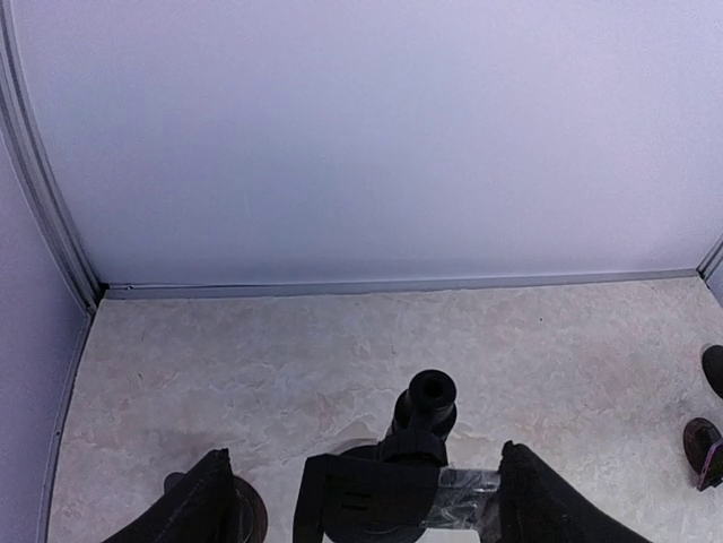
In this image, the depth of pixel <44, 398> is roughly 36.0 centimetres.
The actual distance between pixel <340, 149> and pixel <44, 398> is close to 46.3 centimetres.
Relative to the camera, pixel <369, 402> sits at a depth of 41.7 centimetres.
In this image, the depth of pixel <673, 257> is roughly 63.6 centimetres.
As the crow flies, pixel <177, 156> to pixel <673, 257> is 86.9 centimetres.
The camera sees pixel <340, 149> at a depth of 41.0 centimetres.
